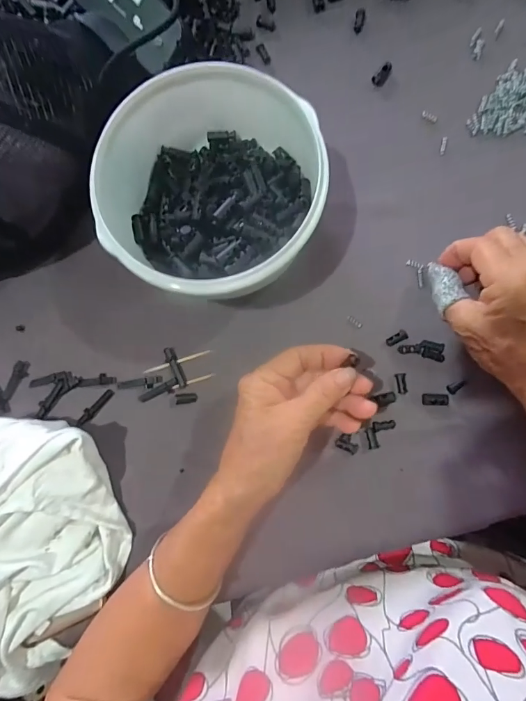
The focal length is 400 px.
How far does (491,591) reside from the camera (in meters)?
0.25

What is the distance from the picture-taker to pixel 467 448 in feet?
1.02

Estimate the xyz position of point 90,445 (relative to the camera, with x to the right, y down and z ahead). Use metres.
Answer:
(-0.131, 0.072, 0.301)

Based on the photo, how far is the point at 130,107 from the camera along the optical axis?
27.5 centimetres

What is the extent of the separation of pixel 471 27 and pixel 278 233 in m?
0.27

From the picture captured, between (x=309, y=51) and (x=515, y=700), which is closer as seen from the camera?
(x=515, y=700)

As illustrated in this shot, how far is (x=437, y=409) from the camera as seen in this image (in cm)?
31.4

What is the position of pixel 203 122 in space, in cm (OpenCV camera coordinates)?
(-5.0, -19.1, 33.3)

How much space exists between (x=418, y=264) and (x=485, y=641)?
0.26 metres

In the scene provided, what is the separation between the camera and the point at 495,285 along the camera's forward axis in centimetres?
26.3

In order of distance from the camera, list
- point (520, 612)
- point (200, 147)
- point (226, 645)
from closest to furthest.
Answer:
point (520, 612) < point (226, 645) < point (200, 147)

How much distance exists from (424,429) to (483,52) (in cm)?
32.5

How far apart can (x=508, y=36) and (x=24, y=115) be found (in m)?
0.40

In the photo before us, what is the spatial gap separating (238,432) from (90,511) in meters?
0.14

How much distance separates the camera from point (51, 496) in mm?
293

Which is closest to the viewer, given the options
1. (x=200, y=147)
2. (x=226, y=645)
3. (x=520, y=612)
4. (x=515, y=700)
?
(x=515, y=700)

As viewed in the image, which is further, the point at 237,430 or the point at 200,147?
the point at 200,147

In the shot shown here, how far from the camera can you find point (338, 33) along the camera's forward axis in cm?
35.5

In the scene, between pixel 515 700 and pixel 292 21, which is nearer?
pixel 515 700

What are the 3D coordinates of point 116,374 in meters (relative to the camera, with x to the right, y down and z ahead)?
(-0.125, 0.021, 0.340)

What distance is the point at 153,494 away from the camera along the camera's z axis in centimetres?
32.5

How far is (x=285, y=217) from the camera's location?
0.29 meters

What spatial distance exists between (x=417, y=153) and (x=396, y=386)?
0.20 m
